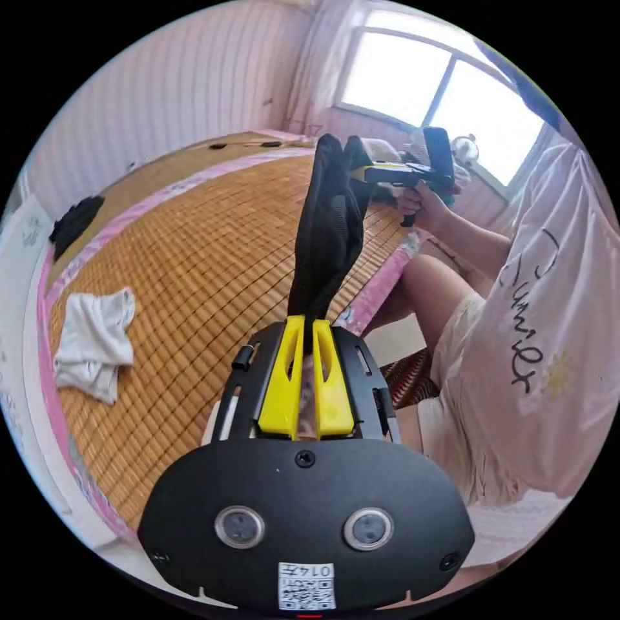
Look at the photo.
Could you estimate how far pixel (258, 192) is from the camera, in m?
0.744 m

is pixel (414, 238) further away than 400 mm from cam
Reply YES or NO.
YES

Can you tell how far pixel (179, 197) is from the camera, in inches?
26.1 in

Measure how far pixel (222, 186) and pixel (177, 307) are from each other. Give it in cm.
72.4 cm

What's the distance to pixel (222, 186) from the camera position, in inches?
29.1 in

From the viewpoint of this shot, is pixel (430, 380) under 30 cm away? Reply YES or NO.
NO

